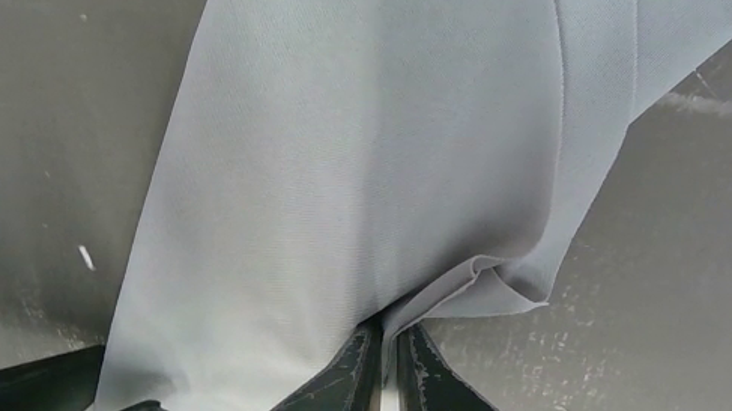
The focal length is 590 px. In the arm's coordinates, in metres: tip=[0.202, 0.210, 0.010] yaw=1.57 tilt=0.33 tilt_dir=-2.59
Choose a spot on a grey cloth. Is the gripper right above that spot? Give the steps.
Grey cloth: pixel (426, 63)
Where the gripper would land: (391, 325)
Error right in the image ≈ 0.007 m
Error up in the image ≈ 0.069 m
Image right, in the arm's axes = (cos(yaw), sin(yaw)) = (cos(1.57), sin(1.57)) = (0.001, 1.000)
Image up, in the arm's axes = (-sin(yaw), cos(yaw)) = (-1.000, 0.001)
Move = error right × image right + error up × image up = 0.007 × (0.001, 1.000) + 0.069 × (-1.000, 0.001) = (-0.069, 0.007) m
New position = tip + move = (0.202, 0.210) + (-0.069, 0.007) = (0.133, 0.217) m
Length of the move = √((-0.069)² + 0.007²) = 0.069 m
Lined up (within 0.02 m)? 0.069 ≥ 0.02, so no
